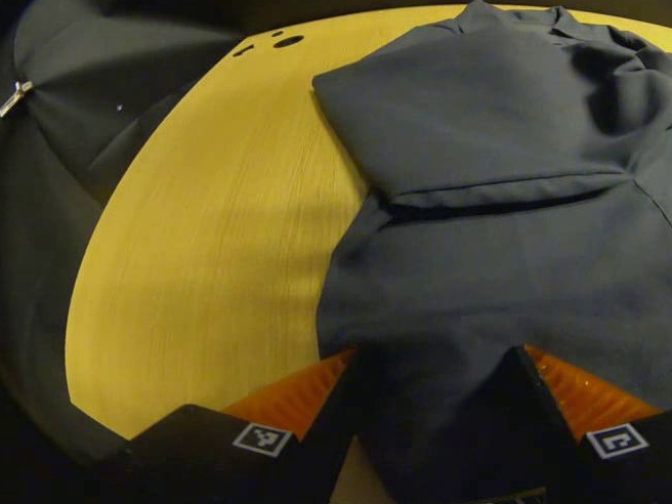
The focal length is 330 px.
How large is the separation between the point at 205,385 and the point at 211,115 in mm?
336

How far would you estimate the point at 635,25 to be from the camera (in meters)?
0.293

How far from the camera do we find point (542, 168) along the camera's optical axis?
0.150 meters

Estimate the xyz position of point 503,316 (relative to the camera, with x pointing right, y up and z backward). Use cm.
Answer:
(7.6, -3.6, -13.6)

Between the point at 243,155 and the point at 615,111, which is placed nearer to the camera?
the point at 615,111

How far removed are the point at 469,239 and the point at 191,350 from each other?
19.1 cm

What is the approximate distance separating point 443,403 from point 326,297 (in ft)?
0.278

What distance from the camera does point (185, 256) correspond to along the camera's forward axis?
0.775 feet

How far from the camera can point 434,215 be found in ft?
0.577

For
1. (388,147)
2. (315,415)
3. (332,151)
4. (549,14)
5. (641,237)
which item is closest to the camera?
(315,415)

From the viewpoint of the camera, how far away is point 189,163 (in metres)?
0.305

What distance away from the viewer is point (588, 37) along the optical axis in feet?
0.865

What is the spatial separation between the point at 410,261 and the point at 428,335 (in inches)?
1.80

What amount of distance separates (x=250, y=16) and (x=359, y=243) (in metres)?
0.608

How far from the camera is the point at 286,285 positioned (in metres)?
0.196

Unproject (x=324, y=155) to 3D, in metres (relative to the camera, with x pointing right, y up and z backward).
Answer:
(-0.012, 0.085, -0.250)

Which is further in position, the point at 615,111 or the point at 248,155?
the point at 248,155

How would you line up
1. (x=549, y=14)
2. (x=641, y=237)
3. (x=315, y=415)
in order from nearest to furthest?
(x=315, y=415) → (x=641, y=237) → (x=549, y=14)

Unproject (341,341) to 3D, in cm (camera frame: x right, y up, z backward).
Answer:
(0.1, -5.0, -15.9)

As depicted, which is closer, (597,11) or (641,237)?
(641,237)

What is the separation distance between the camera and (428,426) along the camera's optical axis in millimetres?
122

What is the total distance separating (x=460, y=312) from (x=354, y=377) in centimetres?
6.1

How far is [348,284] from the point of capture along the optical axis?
175 mm
